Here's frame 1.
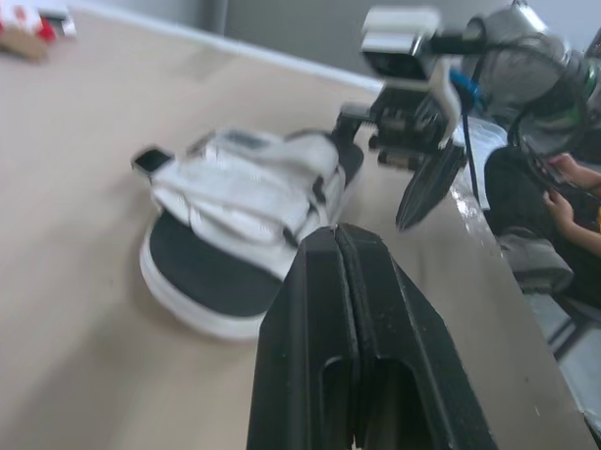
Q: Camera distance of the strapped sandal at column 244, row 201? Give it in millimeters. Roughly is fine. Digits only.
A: 219
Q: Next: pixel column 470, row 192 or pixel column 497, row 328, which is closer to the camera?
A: pixel column 497, row 328
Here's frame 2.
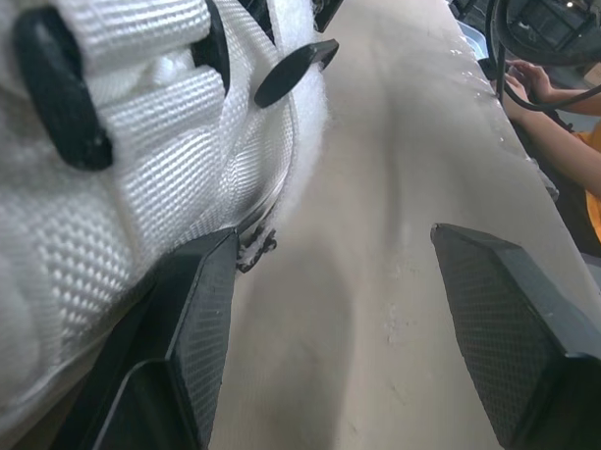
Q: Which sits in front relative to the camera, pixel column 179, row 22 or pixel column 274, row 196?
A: pixel column 179, row 22
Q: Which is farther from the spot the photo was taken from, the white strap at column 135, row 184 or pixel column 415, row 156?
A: pixel column 415, row 156
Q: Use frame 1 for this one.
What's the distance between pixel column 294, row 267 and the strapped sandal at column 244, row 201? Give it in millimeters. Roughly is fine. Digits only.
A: 149
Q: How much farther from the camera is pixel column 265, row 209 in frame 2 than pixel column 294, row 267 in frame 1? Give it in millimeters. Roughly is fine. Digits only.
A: 45
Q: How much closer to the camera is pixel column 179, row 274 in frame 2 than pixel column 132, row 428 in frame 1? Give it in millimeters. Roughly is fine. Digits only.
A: 84
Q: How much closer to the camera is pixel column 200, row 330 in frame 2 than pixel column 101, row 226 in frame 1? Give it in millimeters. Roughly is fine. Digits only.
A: 177
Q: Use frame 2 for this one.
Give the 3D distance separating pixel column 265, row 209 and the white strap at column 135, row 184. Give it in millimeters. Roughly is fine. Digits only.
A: 61
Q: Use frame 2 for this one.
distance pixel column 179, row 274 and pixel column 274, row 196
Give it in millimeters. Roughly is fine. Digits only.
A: 57
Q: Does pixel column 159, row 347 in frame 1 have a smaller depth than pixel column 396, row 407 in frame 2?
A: no
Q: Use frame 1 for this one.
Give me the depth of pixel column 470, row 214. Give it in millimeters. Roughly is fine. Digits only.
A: 380
